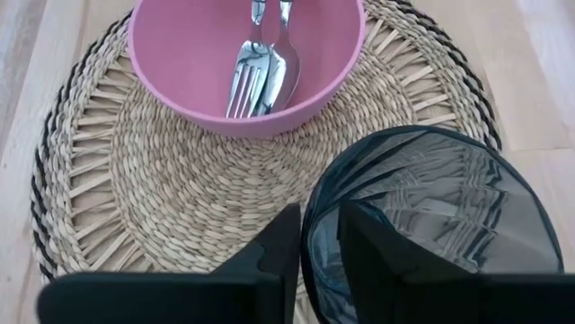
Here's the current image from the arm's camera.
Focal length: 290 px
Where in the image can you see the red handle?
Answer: I can't see the red handle here.
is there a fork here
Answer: Yes.
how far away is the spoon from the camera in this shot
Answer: 0.223 metres.
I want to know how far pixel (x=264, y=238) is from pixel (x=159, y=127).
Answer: 0.206 metres.
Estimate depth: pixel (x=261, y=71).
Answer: 0.226 metres.
